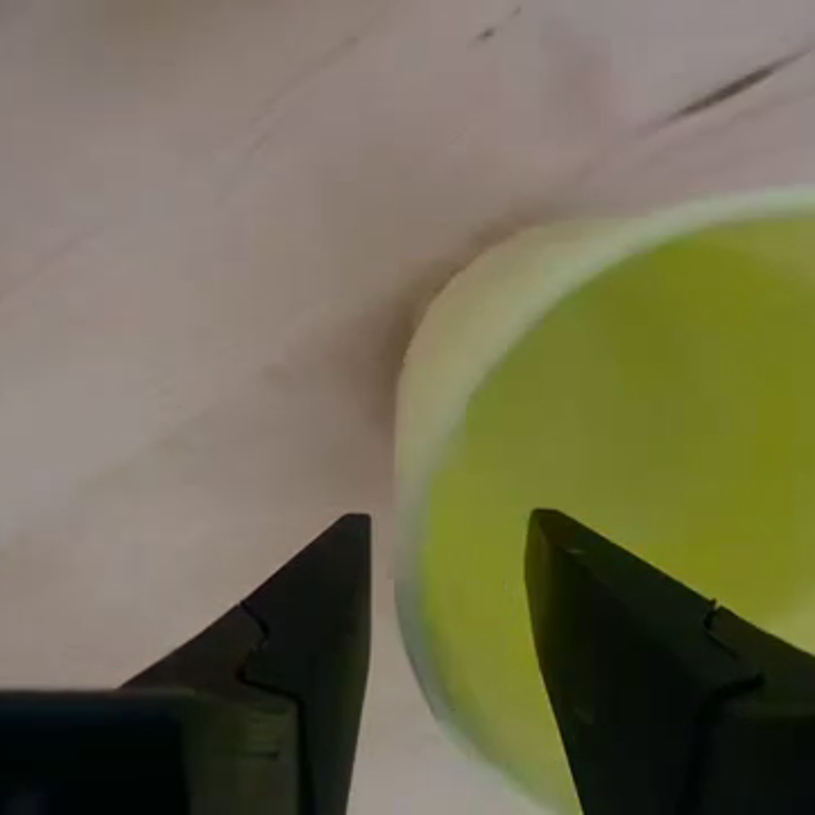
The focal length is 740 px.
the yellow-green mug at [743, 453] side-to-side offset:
0.072 meters to the right
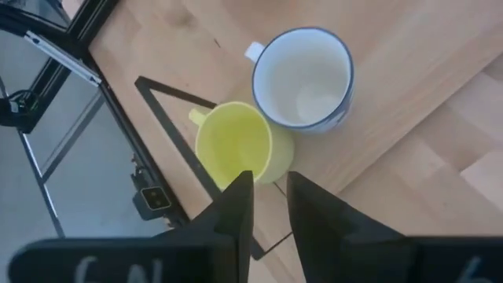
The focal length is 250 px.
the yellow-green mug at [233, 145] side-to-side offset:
0.031 meters to the left
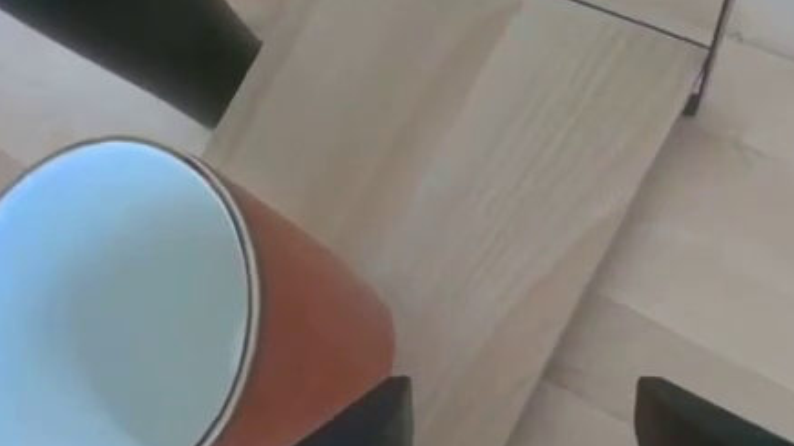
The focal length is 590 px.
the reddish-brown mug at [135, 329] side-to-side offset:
0.100 meters to the left
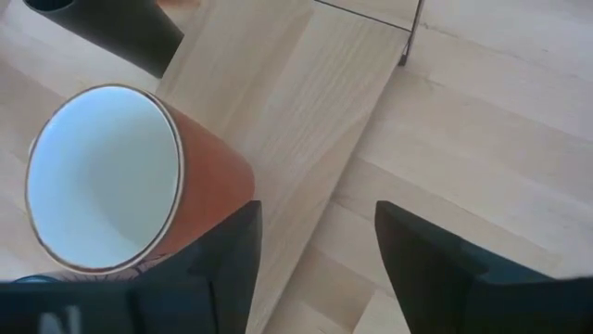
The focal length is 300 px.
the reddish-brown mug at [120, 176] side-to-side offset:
0.101 meters to the left
